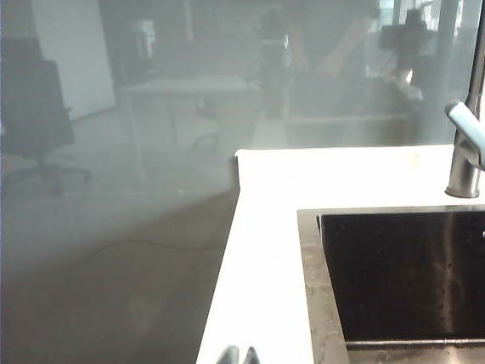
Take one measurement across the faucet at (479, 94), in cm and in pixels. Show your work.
Physical size ≈ 22.2 cm
Edges: (479, 28), (479, 195)
Size in pixels = 195 − 28 = 167 px
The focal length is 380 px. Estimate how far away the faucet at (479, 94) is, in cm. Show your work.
Distance from the camera = focal length × physical size ÷ size in pixels = 380 × 22.2 ÷ 167 = 50.5 cm
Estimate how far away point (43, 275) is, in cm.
69.7
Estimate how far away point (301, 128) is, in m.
0.613
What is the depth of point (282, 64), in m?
0.575
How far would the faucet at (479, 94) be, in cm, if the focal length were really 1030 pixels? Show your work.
Distance from the camera = focal length × physical size ÷ size in pixels = 1030 × 22.2 ÷ 167 = 136.9 cm
